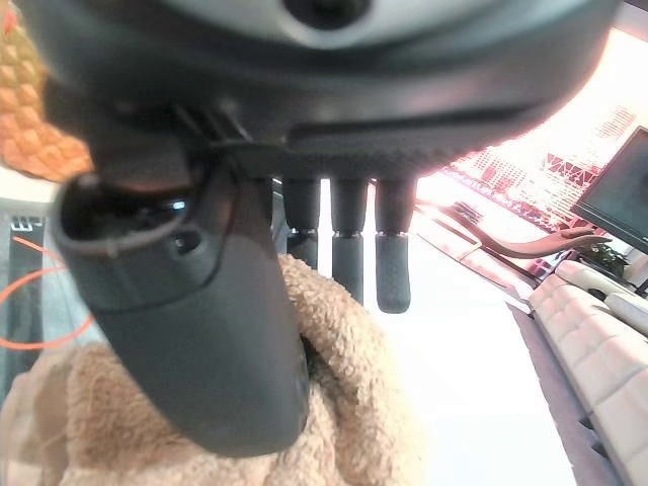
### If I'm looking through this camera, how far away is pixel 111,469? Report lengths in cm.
9 cm.

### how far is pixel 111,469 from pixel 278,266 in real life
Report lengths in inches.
3 in.

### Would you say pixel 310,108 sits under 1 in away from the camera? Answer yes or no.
No.

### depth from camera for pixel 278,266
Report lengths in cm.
7 cm.

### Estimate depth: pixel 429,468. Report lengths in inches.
4 in.

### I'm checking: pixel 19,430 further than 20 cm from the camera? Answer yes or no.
No.

